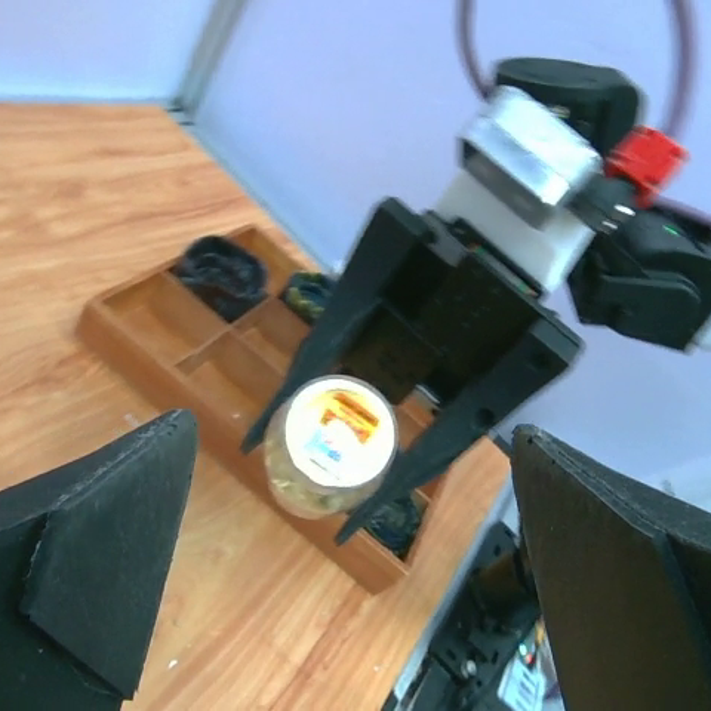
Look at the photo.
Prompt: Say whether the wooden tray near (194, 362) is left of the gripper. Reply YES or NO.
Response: YES

